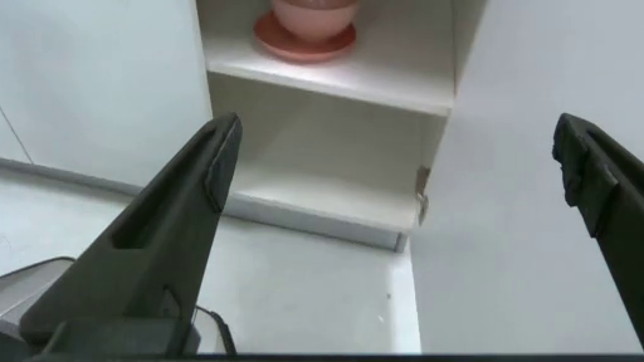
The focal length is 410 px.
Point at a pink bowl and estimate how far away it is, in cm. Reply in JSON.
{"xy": [305, 20], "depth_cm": 60.1}
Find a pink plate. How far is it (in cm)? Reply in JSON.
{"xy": [299, 52], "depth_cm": 60.3}
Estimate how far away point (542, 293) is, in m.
0.30
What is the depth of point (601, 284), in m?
0.24
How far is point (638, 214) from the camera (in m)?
0.09
